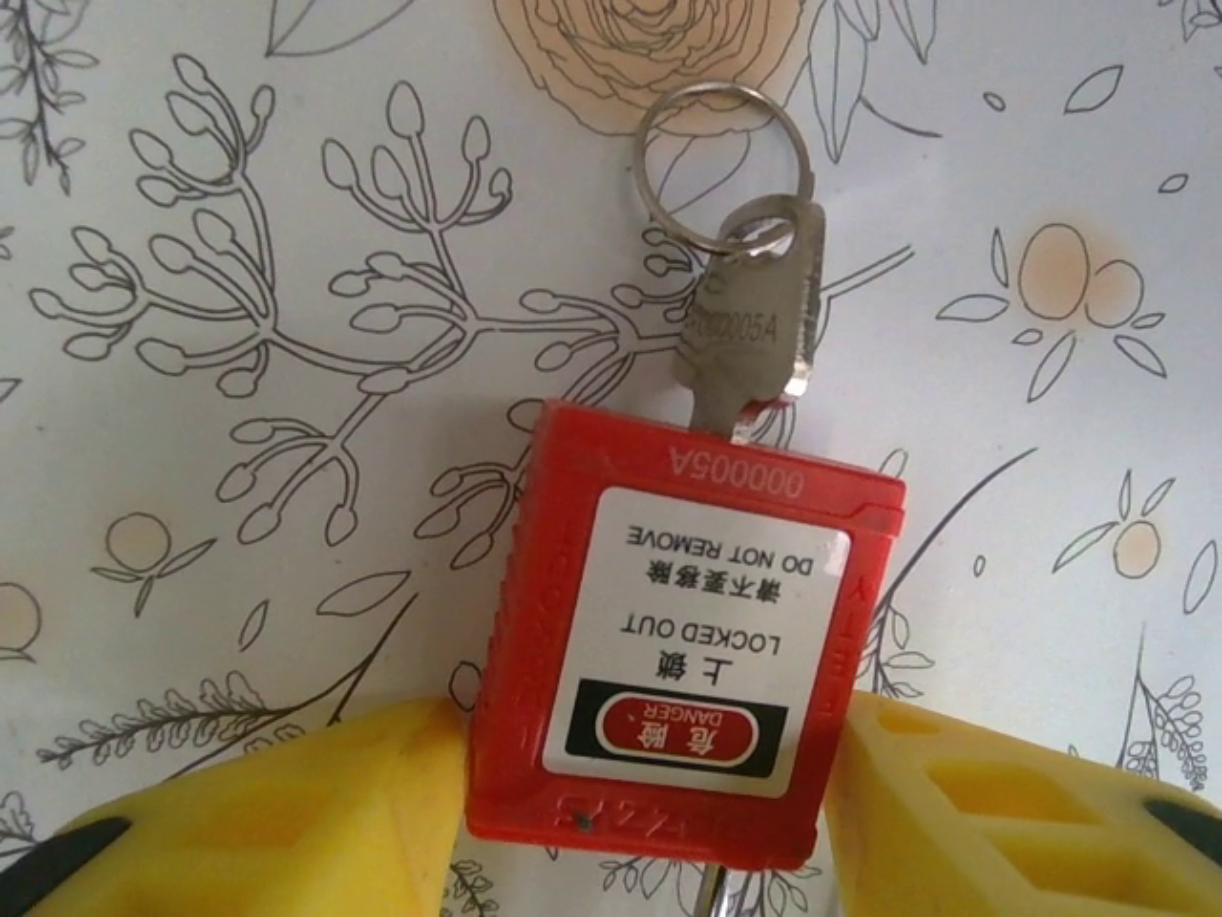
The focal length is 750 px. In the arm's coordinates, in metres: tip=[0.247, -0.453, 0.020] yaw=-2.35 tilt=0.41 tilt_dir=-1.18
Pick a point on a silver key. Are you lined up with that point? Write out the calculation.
Silver key: pixel (745, 354)
Going straight down, the gripper lands at: (631, 732)
Gap right in the image ≈ 0.012 m
Gap up in the image ≈ 0.047 m
Image right, in the arm's axes = (cos(yaw), sin(yaw)) = (cos(-2.35), sin(-2.35)) = (-0.703, -0.711)
Image up, in the arm's axes = (-sin(yaw), cos(yaw)) = (0.711, -0.703)
Move = gap right × image right + gap up × image up = 0.012 × (-0.703, -0.711) + 0.047 × (0.711, -0.703) = (0.025, -0.042) m
Goal = tip + move = (0.247, -0.453) + (0.025, -0.042) = (0.272, -0.495) m
Distance to move = √(0.025² + (-0.042)²) = 0.049 m
Lined up (within 0.02 m)? 0.049 ≥ 0.02, so no
